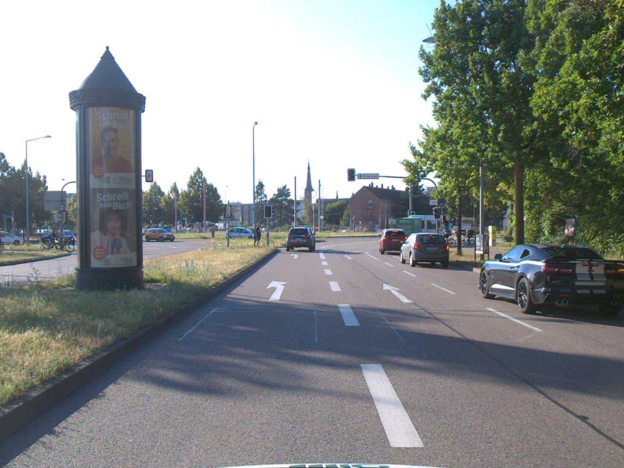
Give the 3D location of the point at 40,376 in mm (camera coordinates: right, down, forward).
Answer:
(-2505, 1253, 5795)

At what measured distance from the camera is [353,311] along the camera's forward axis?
40.2 ft

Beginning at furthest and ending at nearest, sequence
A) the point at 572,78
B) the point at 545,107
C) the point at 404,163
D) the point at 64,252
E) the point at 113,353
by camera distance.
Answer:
the point at 64,252
the point at 404,163
the point at 545,107
the point at 572,78
the point at 113,353

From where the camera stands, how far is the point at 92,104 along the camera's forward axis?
45.5 ft

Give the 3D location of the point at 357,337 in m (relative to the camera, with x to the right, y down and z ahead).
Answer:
(0.66, 1.45, 9.24)

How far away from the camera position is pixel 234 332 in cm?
975

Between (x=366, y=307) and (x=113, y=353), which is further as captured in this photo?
(x=366, y=307)

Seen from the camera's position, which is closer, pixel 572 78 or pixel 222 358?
pixel 222 358

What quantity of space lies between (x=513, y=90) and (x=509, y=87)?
8.5 inches

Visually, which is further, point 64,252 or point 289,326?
point 64,252

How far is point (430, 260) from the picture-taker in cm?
2806

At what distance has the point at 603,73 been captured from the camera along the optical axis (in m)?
15.5

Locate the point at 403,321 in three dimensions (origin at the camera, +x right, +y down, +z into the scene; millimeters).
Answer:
(1608, 1461, 11077)

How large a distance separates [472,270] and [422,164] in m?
9.30

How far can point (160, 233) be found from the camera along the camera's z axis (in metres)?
72.1

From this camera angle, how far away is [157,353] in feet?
26.2

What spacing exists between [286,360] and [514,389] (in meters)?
2.70

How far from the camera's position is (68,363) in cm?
627

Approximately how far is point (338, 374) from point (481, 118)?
18478 mm

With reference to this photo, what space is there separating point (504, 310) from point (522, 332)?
2869 millimetres

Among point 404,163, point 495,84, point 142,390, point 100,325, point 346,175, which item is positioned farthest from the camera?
point 346,175

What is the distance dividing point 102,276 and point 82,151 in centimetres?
270

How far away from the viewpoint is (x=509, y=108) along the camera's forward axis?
2259 cm
